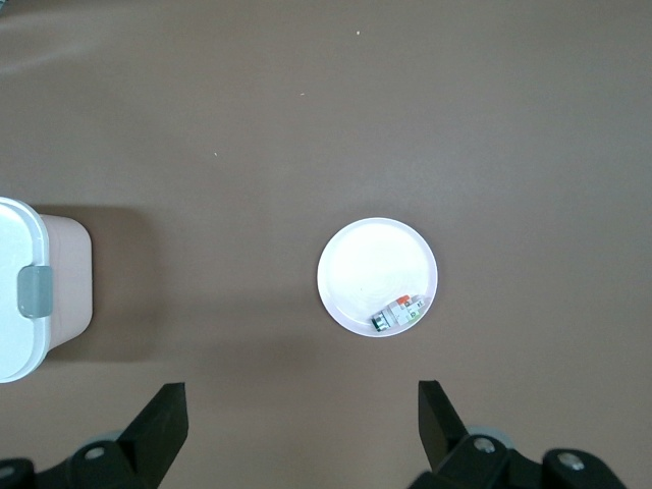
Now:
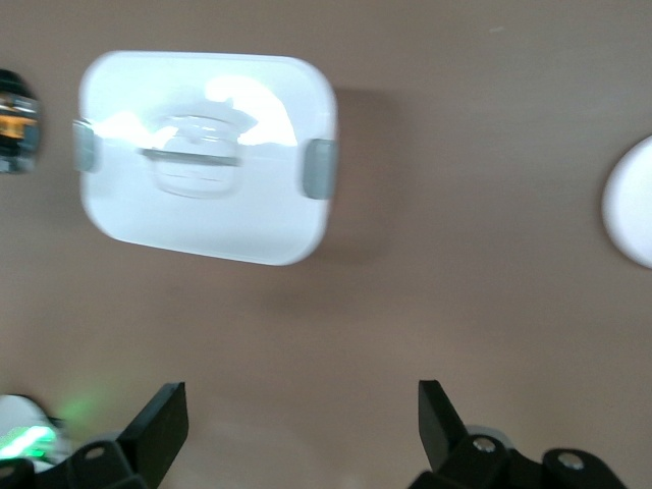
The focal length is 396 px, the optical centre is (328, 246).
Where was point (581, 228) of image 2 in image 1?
[307, 307]
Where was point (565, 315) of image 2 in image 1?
[310, 383]
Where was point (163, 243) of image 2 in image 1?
out of view
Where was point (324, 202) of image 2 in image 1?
[47, 317]
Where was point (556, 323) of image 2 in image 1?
[304, 391]
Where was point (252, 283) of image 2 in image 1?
[29, 393]
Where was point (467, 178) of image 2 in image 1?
[211, 274]
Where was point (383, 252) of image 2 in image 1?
[150, 346]
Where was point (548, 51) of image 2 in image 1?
[257, 168]
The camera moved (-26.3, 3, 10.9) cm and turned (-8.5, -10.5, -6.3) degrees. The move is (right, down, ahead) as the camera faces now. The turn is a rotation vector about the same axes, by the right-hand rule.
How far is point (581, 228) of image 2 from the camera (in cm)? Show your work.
Same point in image 1: (307, 307)
Lens distortion: small
With the camera's turn undone = (307, 307) rotated by (8.5, 10.5, 6.3) degrees = (376, 249)
Parallax in x = 376 - 581 = -205 px
Pixels from centre = 376 - 328 = 48 px
Depth = (focal length * move right - pixels from centre * move ahead) / parallax = (396 * (-26.3) - 48 * 10.9) / (-205) = (-10414.8 - 523.2) / (-205) = -10938 / (-205) = 53.4 cm
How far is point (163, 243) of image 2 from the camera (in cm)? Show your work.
Same point in image 1: out of view, so can't triangulate
Depth by eye ≈ 51.1 cm
